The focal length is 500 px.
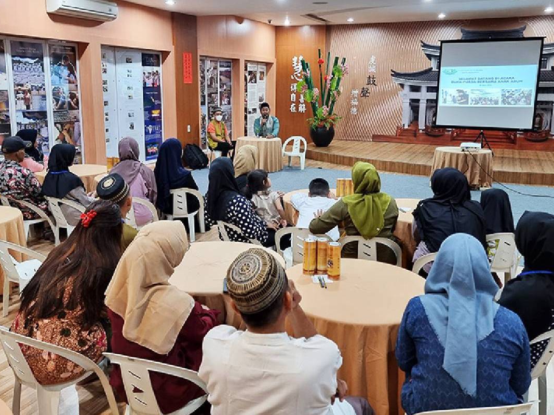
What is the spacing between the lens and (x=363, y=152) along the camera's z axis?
11.2 meters

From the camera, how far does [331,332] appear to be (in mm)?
2190

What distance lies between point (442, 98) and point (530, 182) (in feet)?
9.68

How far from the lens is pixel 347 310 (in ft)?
7.37

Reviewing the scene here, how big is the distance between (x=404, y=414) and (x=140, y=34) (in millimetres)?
8150

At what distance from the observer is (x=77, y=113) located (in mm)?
7906

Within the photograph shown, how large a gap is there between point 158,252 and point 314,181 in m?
2.55

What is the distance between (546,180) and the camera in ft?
28.7

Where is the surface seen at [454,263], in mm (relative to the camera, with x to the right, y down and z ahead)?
(597, 188, 1695)

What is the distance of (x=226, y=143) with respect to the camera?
31.1ft

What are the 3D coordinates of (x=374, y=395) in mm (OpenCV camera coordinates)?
(438, 850, 2267)

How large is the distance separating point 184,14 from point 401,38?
565 centimetres

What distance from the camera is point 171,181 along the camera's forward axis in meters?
5.20

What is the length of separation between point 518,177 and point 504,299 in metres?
7.56

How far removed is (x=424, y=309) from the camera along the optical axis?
1.72m

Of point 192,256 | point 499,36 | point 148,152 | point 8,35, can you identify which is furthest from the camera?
point 499,36

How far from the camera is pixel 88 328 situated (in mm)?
2239

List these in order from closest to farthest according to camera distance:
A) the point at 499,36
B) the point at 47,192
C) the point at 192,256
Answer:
the point at 192,256
the point at 47,192
the point at 499,36

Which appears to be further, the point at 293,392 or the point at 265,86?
the point at 265,86

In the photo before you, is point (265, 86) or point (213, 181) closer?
point (213, 181)

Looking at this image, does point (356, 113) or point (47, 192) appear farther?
point (356, 113)

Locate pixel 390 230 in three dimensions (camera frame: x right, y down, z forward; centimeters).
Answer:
(78, 16, 345)

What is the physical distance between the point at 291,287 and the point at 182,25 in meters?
9.19
